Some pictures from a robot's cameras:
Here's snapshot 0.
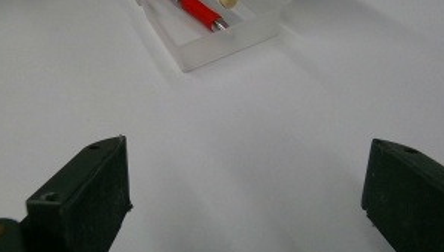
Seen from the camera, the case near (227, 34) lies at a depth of 192 millimetres.
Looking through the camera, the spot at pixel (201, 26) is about 222 millimetres away.
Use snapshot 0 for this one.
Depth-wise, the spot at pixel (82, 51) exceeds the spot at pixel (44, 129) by 41 millimetres.
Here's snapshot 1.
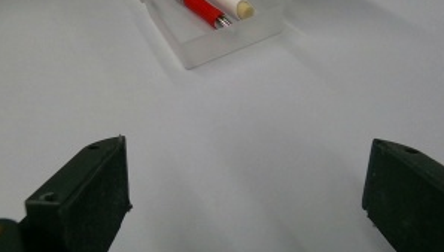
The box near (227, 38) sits 193 millimetres from the camera.
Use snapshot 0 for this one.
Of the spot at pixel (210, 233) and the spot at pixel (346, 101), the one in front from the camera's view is the spot at pixel (210, 233).
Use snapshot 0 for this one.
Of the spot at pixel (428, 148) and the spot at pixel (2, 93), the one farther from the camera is the spot at pixel (2, 93).
